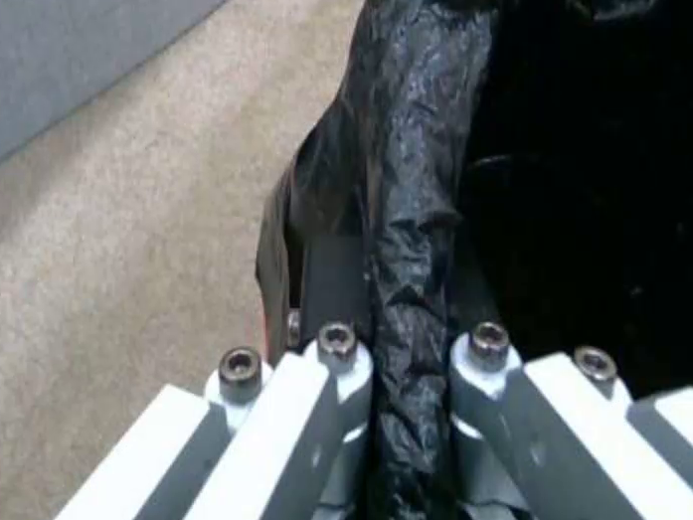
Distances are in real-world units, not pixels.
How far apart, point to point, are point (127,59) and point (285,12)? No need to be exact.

0.21 m.

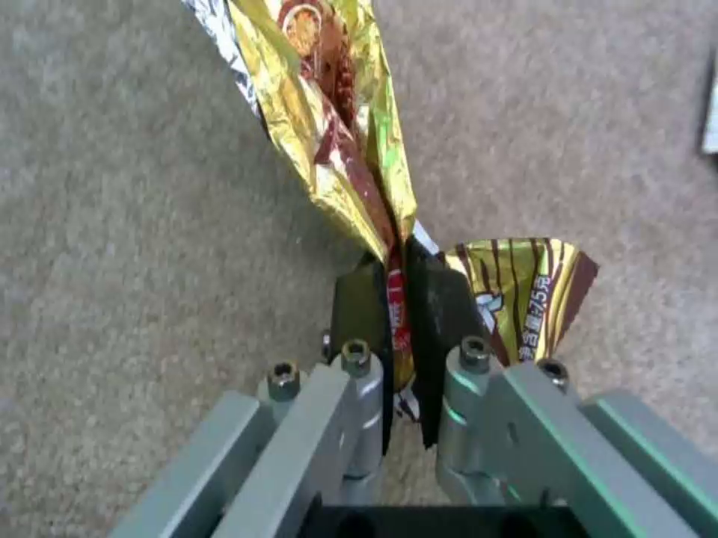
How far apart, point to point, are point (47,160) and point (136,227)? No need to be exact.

0.04 m.

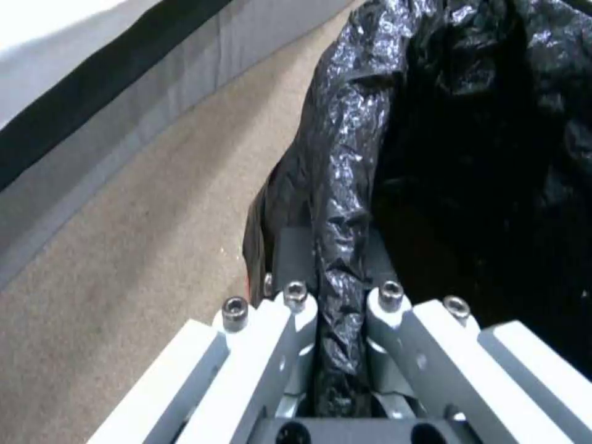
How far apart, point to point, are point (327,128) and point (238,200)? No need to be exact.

0.45 m.

